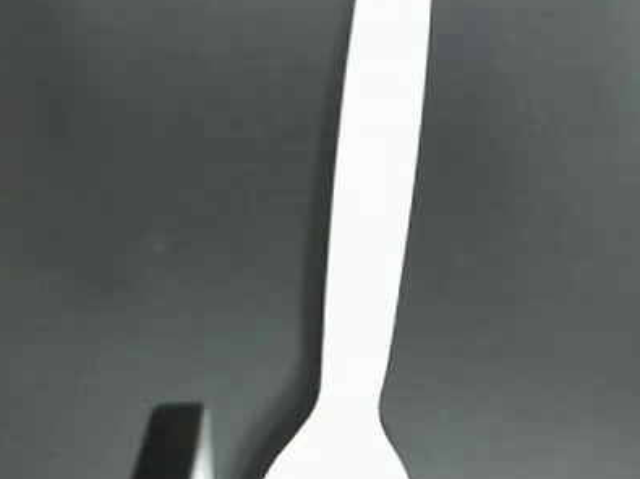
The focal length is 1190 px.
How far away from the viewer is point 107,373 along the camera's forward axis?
0.213m

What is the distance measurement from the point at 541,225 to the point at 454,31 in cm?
3.8

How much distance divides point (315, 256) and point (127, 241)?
33mm

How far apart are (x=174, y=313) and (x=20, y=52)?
0.052 m

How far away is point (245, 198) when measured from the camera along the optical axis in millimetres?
209

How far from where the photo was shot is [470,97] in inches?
8.17

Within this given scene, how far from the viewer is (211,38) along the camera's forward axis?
0.203 m

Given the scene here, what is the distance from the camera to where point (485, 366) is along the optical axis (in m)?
0.218

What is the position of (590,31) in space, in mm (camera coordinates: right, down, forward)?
(46, -36, 207)

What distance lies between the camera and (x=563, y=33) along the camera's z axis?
0.207m

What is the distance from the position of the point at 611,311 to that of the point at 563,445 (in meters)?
0.027

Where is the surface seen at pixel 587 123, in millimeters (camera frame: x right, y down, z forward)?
(47, -20, 210)

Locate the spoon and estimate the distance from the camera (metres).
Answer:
[379, 143], 0.206 metres

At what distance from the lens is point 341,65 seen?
0.205 metres

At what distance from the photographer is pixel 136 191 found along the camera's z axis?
0.207 m
